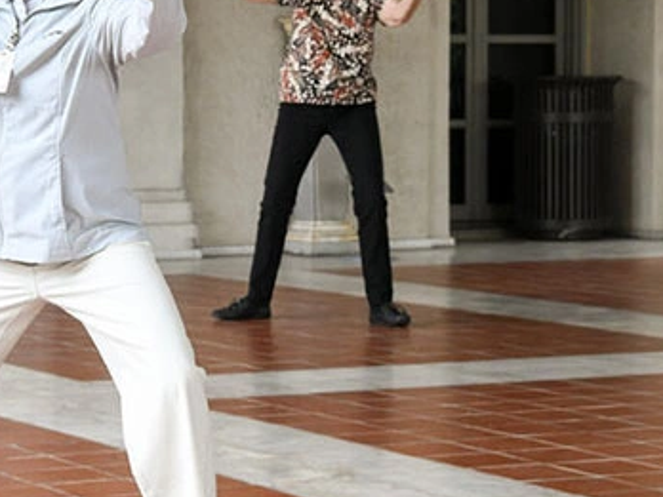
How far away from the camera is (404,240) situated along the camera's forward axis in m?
15.5

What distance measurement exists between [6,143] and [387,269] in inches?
221

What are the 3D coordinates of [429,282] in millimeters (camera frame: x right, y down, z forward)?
(525, 183, 13260)

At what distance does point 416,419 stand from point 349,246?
6.91 metres

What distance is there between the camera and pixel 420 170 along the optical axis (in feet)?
51.1

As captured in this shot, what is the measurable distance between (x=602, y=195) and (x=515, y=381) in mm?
7769

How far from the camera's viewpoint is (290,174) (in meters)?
10.8

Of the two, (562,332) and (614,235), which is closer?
(562,332)

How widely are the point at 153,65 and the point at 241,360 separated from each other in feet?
17.3

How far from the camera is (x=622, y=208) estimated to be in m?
16.8

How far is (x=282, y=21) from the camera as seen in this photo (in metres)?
15.0

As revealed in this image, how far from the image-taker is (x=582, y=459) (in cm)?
725

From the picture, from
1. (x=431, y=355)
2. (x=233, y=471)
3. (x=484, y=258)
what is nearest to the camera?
(x=233, y=471)

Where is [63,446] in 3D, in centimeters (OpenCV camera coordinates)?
(-80, 59, 745)

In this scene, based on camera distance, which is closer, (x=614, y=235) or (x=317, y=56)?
(x=317, y=56)

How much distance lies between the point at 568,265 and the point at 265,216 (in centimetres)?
378

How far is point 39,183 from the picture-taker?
5.30 m

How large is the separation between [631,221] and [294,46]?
645 centimetres

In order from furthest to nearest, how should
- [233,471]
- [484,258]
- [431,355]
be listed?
[484,258] > [431,355] > [233,471]

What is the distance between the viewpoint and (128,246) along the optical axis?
17.5 ft

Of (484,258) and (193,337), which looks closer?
(193,337)

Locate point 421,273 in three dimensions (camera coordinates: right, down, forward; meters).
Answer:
(0.51, 0.14, 13.86)

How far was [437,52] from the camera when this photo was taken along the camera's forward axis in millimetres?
15489
